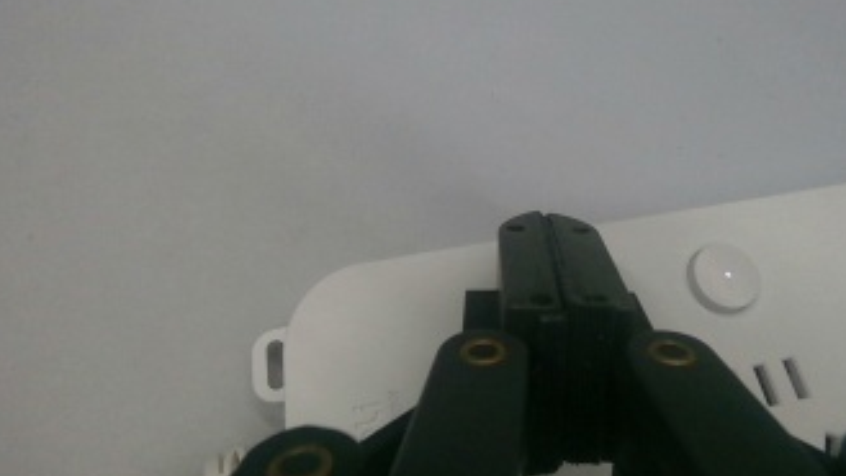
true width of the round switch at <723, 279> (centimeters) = 1.5
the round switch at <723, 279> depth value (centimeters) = 11.8
